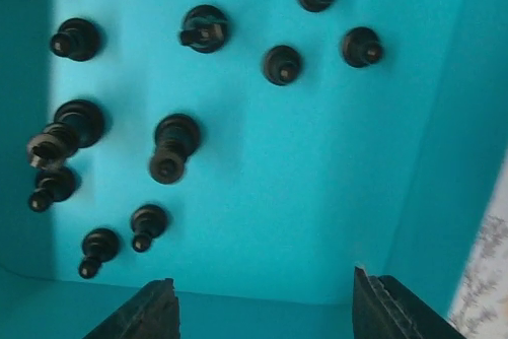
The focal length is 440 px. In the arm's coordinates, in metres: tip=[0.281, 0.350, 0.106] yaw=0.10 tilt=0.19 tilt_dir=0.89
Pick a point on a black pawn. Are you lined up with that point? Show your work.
Black pawn: pixel (75, 42)
Spot straight below the gripper: (248, 160)
Error right in the picture ≈ -0.058 m
Error up in the picture ≈ 0.051 m
Picture right, in the arm's axes = (cos(yaw), sin(yaw)) = (cos(0.10), sin(0.10)) = (0.995, 0.100)
Picture up, in the arm's axes = (-sin(yaw), cos(yaw)) = (-0.100, 0.995)
Move = error right · picture right + error up · picture up = -0.058 · (0.995, 0.100) + 0.051 · (-0.100, 0.995) = (-0.063, 0.045) m
Target = tip + move = (0.281, 0.350) + (-0.063, 0.045) = (0.218, 0.395) m
Distance to move = √((-0.063)² + 0.045²) = 0.077 m
Lined up (within 0.02 m)? 0.077 ≥ 0.02, so no
